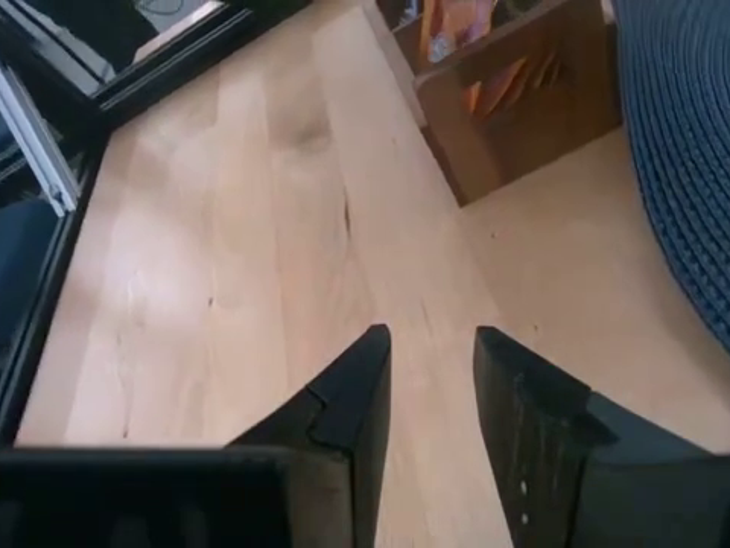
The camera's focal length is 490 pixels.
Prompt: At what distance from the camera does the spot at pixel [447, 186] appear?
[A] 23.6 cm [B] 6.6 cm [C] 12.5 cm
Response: A

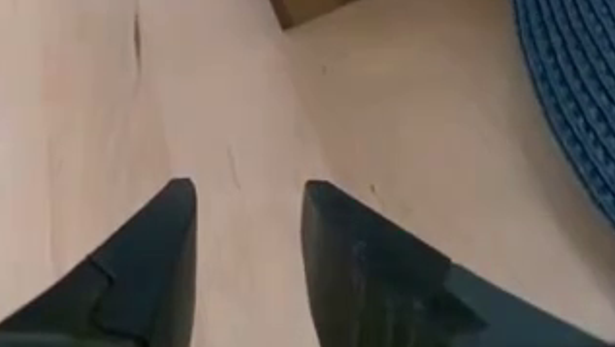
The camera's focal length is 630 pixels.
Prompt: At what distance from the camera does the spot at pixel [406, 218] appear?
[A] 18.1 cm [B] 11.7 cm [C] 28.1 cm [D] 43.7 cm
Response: A

